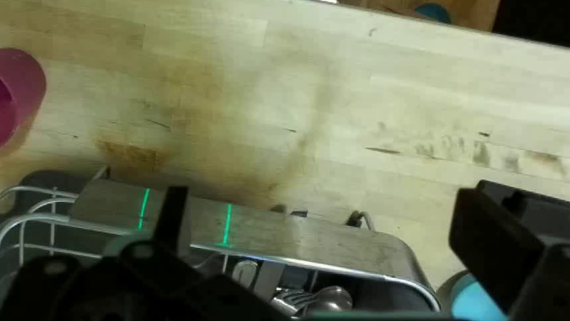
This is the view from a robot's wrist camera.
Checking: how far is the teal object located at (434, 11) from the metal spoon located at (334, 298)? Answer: 1038 mm
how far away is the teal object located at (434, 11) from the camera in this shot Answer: 1243 mm
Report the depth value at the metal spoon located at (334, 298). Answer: 436 mm
